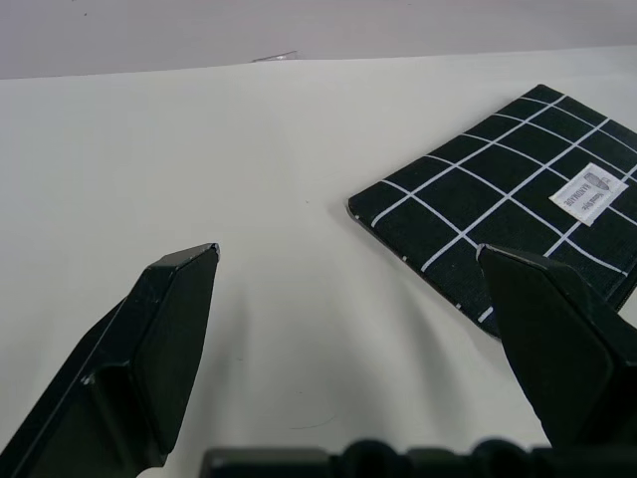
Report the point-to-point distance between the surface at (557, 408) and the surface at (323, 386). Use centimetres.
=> 10.3 centimetres.
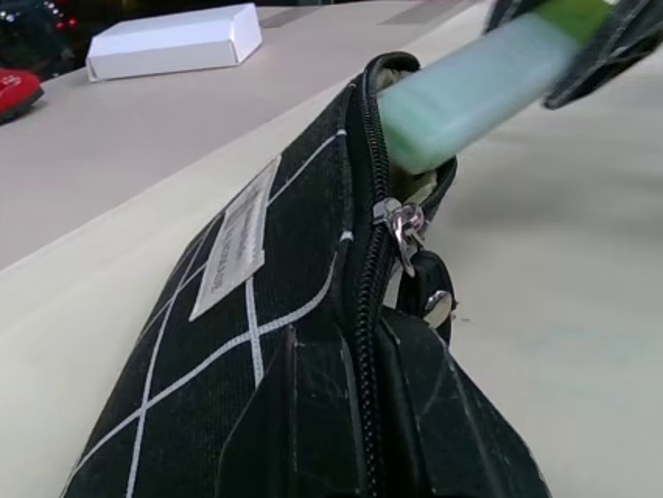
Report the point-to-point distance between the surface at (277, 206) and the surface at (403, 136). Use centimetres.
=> 3.6 centimetres.
